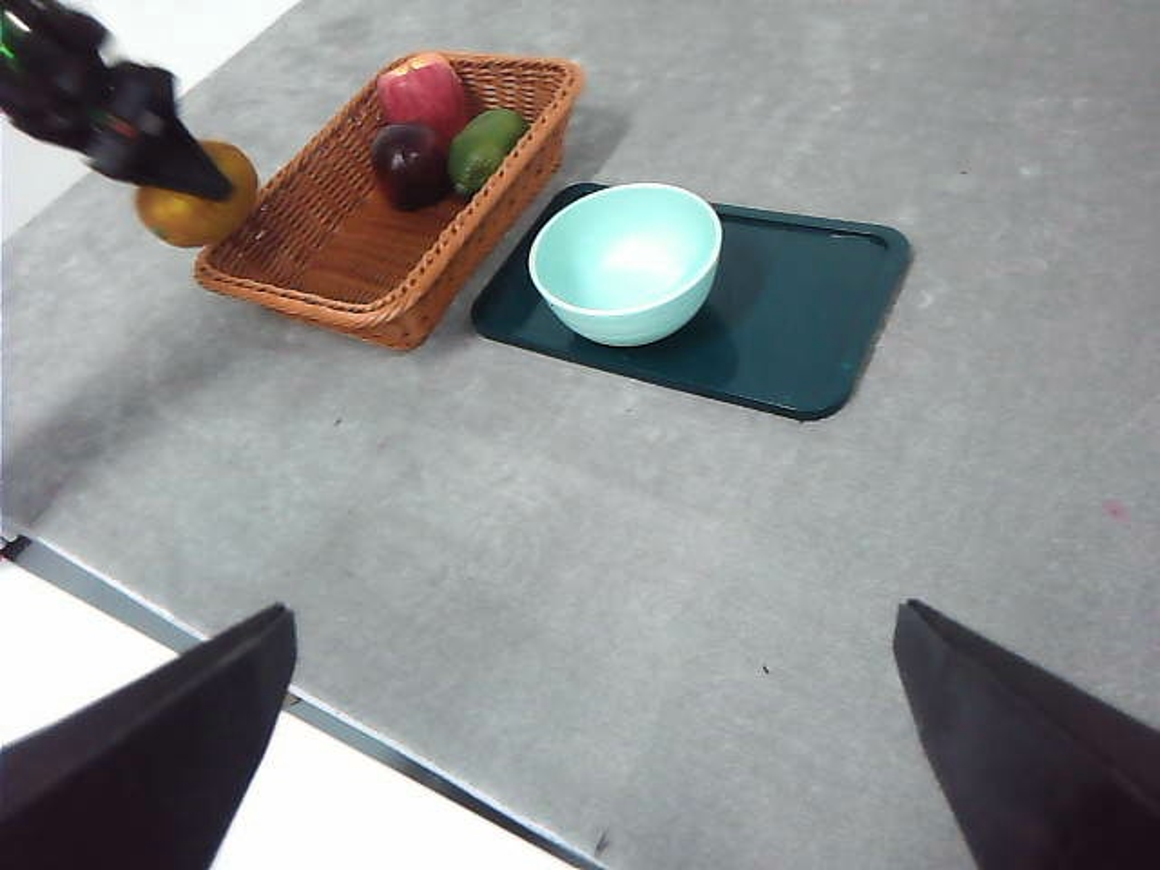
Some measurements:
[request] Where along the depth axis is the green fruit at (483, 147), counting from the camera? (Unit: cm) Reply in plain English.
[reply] Looking through the camera, the green fruit at (483, 147) is about 60.9 cm away.
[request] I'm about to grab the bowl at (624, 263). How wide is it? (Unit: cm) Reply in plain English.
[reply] Side to side, the width of the bowl at (624, 263) is about 11.8 cm.
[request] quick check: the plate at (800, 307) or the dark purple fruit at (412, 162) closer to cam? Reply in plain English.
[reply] Between the plate at (800, 307) and the dark purple fruit at (412, 162), the one closer to the camera is the plate.
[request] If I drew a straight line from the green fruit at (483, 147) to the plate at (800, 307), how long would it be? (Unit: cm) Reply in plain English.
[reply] distance from the green fruit at (483, 147) to the plate at (800, 307) is roughly 26.6 cm
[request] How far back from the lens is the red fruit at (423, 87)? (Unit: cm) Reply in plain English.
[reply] Relative to the camera, the red fruit at (423, 87) sits at a depth of 64.8 cm.
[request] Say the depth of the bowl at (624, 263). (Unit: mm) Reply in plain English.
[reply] The range from the camera to the bowl at (624, 263) is 553 mm.
